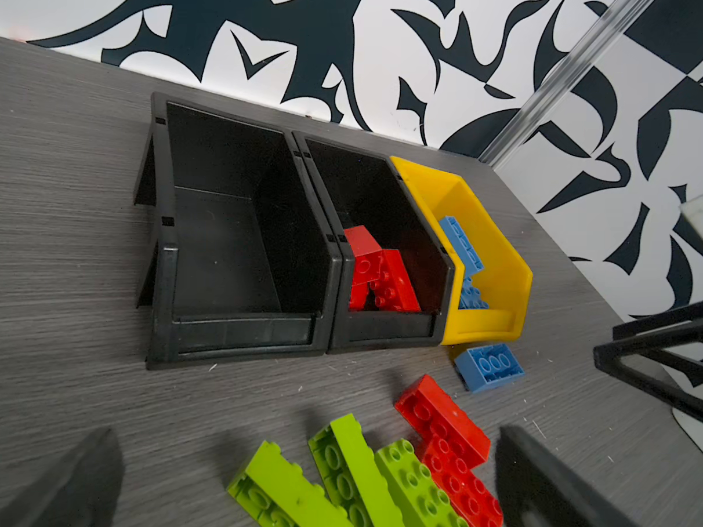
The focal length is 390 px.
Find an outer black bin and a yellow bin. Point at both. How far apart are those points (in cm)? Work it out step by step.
Outer black bin: at (241, 277), depth ≈ 32.3 cm
Yellow bin: at (442, 193), depth ≈ 48.1 cm
Gap across the image ≈ 23.6 cm
Depth gap = 48.1 - 32.3 = 15.8 cm
Straight-line distance = √(gap across the image² + depth gap²) = √(23.6² + 15.8²) = 28.4 cm
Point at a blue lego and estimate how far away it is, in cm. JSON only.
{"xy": [488, 367], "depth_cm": 36.2}
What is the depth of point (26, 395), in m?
0.207
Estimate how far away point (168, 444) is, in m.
0.222
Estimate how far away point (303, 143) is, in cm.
34.8
